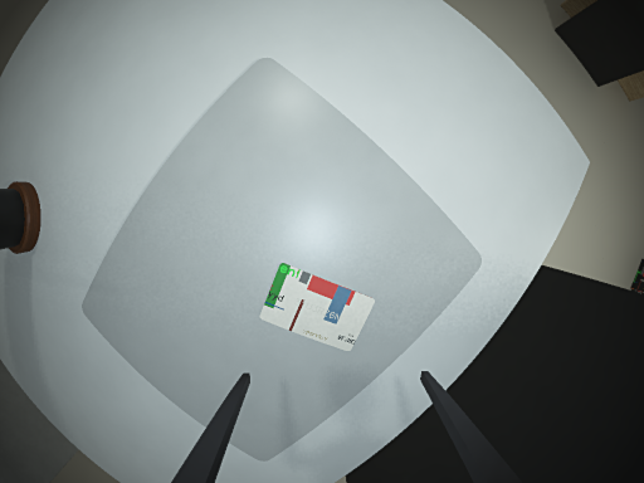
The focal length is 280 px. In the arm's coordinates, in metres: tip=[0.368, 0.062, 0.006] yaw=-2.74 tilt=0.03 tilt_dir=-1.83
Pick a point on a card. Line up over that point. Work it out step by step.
Card: pixel (316, 307)
Where the gripper would land: (328, 314)
Offset right in the image ≈ -0.010 m
Offset up in the image ≈ 0.007 m
Image right, in the arm's axes = (cos(yaw), sin(yaw)) = (cos(-2.74), sin(-2.74)) = (-0.920, -0.391)
Image up, in the arm's axes = (-sin(yaw), cos(yaw)) = (0.391, -0.920)
Move = offset right × image right + offset up × image up = -0.010 × (-0.920, -0.391) + 0.007 × (0.391, -0.920) = (0.012, -0.003) m
New position = tip + move = (0.368, 0.062) + (0.012, -0.003) = (0.380, 0.059) m
Length of the move = √(0.012² + (-0.003)²) = 0.012 m
Already lined up (within 0.02 m)? 0.012 < 0.02, so yes
